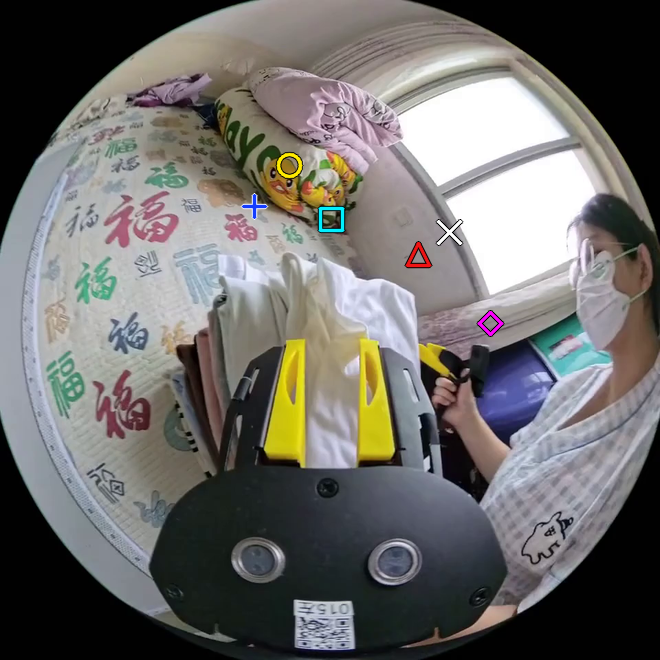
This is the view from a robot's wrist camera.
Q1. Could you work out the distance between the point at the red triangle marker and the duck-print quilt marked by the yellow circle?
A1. Estimated: 72.8 centimeters.

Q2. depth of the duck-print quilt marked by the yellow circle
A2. Roughly 46.2 centimeters.

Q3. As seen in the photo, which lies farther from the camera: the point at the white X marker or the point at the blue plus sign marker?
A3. The point at the white X marker sits farther back.

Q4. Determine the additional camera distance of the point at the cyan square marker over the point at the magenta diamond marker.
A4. About 19.7 centimeters further away.

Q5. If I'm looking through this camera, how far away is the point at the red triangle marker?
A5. About 88.5 centimeters.

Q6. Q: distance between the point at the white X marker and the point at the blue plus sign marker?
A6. My estimate is 93.2 centimeters.

